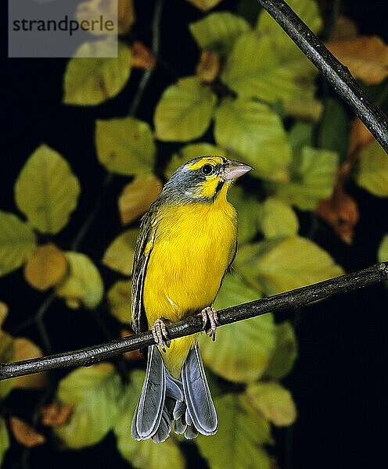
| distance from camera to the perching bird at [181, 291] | 400 millimeters. |
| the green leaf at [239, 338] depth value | 549 millimeters. |
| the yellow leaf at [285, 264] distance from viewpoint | 548 millimeters. |
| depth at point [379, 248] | 587 millimeters. |
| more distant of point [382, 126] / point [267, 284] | Point [267, 284]. |
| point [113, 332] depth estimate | 575 millimeters. |
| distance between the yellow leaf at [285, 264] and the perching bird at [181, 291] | 157 millimeters. |
